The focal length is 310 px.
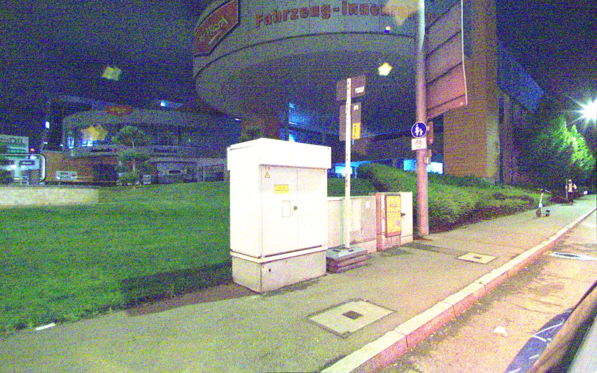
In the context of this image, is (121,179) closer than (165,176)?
Yes

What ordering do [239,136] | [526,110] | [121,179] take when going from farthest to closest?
[526,110] → [239,136] → [121,179]

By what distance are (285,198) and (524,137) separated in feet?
116

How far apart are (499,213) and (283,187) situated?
44.0 ft

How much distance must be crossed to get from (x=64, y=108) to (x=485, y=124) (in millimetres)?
63063

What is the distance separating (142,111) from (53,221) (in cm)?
4794

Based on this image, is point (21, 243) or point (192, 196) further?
point (192, 196)

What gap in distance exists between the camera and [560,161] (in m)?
27.5

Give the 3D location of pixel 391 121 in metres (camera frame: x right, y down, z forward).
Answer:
(15.37, -9.36, 48.89)

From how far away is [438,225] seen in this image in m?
9.14

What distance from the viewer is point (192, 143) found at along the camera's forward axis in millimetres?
60950

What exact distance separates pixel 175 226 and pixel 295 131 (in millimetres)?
60006

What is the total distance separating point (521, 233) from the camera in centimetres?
864

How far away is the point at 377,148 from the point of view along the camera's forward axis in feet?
156

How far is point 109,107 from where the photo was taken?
4739cm

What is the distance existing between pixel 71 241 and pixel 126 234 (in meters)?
0.79

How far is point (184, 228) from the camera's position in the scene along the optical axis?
6.25m

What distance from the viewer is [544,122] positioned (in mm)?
29352

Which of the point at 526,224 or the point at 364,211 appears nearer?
the point at 364,211

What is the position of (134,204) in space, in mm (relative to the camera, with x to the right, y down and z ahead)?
(-3830, 489, 7388)

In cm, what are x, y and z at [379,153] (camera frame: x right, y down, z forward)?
(1292, -439, 4716)

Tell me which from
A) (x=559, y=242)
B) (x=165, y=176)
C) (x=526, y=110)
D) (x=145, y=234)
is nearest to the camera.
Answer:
(x=145, y=234)

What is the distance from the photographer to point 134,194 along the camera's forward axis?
10.6 m
